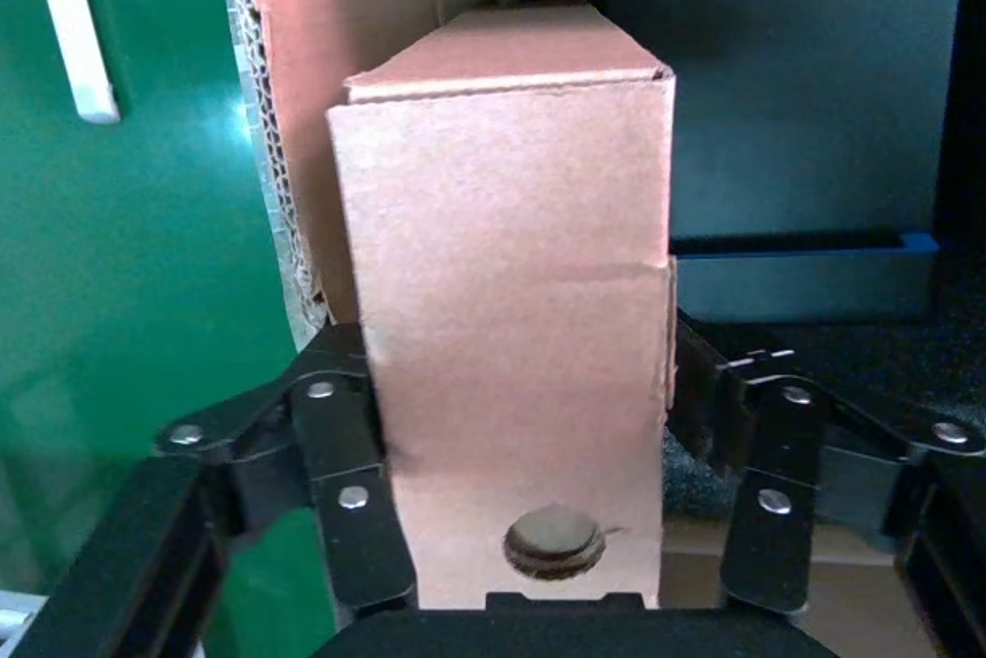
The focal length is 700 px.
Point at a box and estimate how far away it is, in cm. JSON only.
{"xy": [504, 134], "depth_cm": 11.0}
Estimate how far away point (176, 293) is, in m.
1.233
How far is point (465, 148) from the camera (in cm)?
11.1
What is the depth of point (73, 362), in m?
1.373
